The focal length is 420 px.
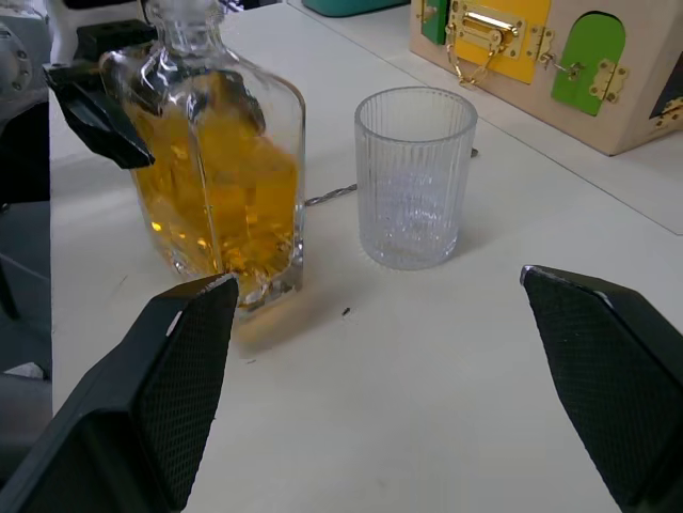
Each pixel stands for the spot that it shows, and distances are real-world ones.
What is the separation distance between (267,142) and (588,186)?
26.9 centimetres

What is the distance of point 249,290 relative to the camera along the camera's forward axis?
0.683 feet

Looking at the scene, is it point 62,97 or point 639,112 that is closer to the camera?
point 62,97

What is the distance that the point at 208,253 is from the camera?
0.194 meters

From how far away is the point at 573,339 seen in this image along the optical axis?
0.272ft

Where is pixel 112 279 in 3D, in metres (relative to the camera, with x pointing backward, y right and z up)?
(-0.276, -0.152, -0.018)

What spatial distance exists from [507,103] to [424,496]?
1.257 ft

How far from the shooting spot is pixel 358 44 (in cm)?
56.1

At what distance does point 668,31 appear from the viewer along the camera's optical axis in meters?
0.283

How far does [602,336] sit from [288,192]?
0.144m

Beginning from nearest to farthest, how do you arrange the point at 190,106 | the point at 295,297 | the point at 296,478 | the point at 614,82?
the point at 190,106 → the point at 296,478 → the point at 295,297 → the point at 614,82

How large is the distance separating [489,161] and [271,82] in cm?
24.0

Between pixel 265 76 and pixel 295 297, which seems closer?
pixel 265 76

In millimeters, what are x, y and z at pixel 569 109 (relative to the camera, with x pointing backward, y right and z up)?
(-367, 202, 126)

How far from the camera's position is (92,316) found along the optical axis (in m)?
0.253

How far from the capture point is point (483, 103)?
16.92 inches

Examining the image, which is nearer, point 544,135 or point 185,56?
point 185,56

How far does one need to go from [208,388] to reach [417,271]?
206 millimetres

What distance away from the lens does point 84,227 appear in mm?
315

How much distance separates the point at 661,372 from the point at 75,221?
36.5 cm

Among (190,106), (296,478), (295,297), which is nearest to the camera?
(190,106)

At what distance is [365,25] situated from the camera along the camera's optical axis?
616mm

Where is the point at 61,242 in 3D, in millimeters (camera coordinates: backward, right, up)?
(-302, -204, 7)
